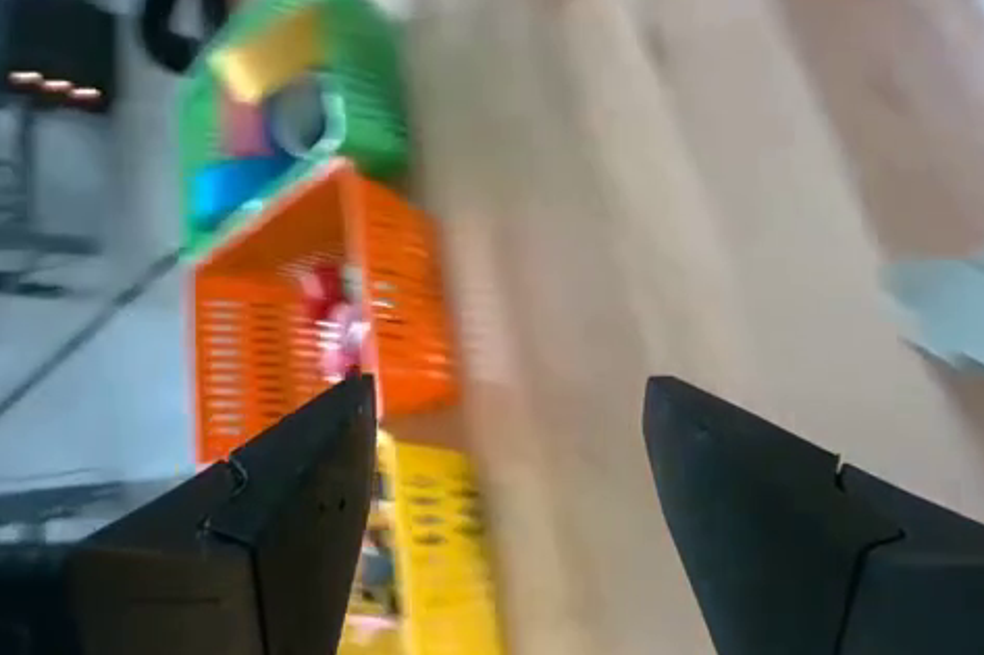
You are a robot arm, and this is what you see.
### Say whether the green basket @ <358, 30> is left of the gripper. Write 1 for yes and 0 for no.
1

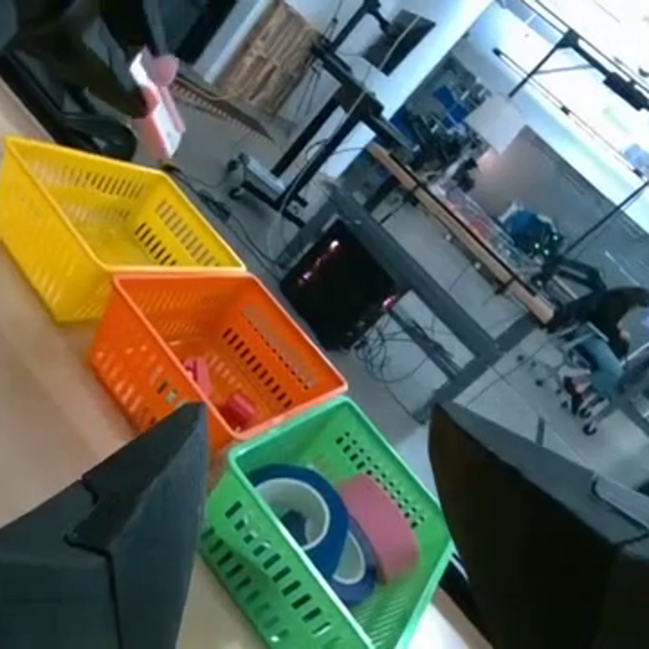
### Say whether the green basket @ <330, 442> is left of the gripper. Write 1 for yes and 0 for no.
0

